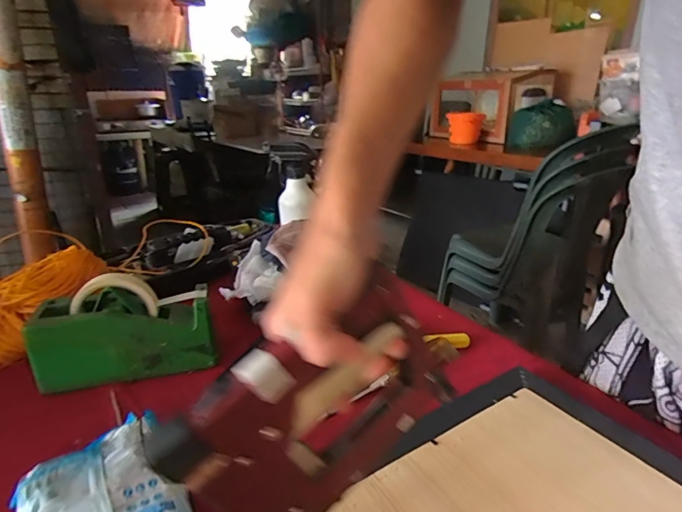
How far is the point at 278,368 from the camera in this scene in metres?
0.24

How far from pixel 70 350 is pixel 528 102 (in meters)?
2.62

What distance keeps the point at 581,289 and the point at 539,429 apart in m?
1.57

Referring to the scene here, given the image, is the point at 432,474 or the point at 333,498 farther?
the point at 432,474

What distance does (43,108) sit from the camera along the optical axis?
5.594 ft

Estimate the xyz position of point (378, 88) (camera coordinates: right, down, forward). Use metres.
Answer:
(0.026, -0.116, 0.298)

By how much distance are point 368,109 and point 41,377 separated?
465 mm

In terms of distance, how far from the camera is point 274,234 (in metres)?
0.73

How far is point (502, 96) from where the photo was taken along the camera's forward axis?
7.722 ft

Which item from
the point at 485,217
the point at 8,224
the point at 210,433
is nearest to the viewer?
the point at 210,433

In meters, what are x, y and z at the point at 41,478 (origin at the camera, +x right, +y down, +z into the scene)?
(-0.238, 0.177, 0.341)

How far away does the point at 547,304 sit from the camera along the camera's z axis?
5.073 feet

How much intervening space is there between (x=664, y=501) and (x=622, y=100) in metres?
2.26

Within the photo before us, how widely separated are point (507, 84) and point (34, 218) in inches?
92.36

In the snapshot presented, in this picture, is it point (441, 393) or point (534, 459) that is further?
point (534, 459)

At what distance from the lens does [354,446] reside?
11.40 inches

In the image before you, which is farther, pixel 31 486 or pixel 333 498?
pixel 31 486

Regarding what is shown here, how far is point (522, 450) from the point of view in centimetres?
39.3

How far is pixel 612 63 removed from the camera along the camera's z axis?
2037mm

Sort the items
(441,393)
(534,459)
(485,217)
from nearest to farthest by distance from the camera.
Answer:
1. (441,393)
2. (534,459)
3. (485,217)

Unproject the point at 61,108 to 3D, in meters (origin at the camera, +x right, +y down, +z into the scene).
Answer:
(-1.171, -0.619, 1.805)

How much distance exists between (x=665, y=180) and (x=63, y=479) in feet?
1.59

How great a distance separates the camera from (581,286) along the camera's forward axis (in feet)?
5.79
